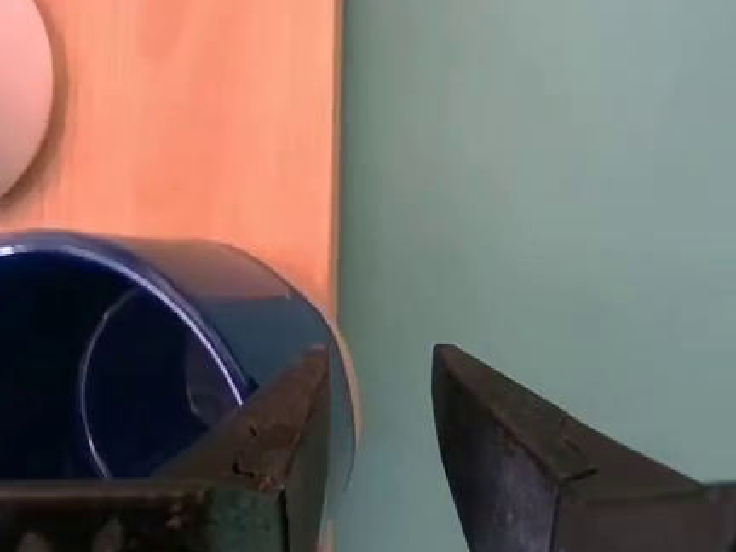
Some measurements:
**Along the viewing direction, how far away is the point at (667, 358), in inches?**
7.9 in

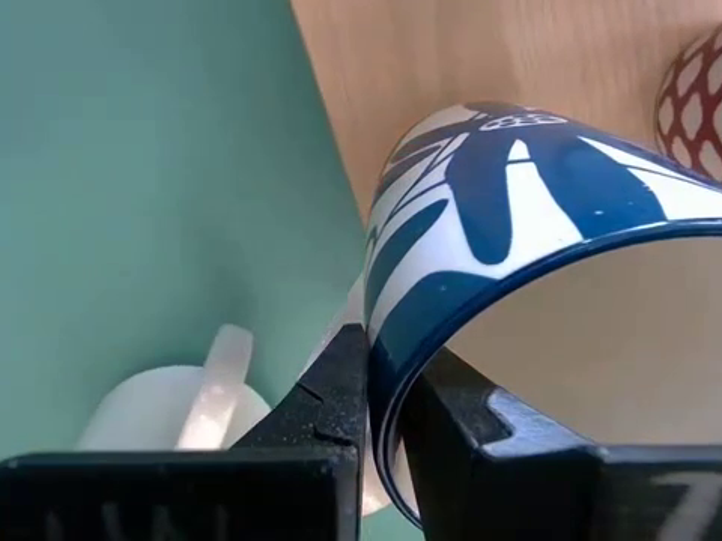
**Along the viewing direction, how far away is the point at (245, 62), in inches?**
8.5 in

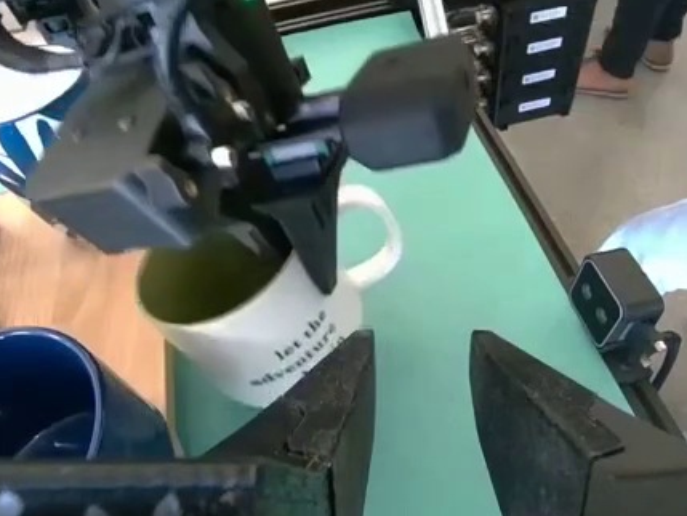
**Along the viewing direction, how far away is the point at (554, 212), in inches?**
55.6 in

